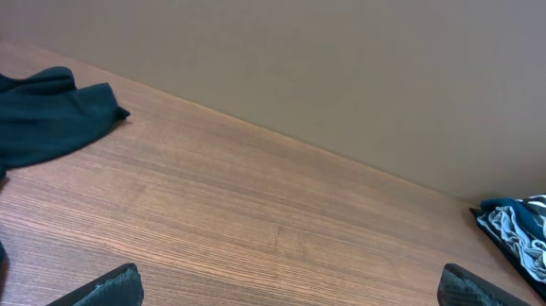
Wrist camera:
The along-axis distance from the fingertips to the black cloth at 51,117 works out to eleven inches.
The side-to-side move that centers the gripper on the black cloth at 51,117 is eleven inches to the left.
